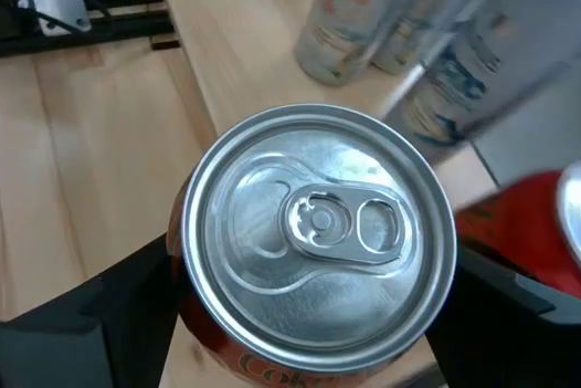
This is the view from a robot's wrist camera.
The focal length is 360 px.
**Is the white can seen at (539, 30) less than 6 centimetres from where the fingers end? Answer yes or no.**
No

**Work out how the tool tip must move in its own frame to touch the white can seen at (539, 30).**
10.7 centimetres right / 6.5 centimetres up / 7.3 centimetres forward

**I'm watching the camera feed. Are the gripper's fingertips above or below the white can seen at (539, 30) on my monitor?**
Below

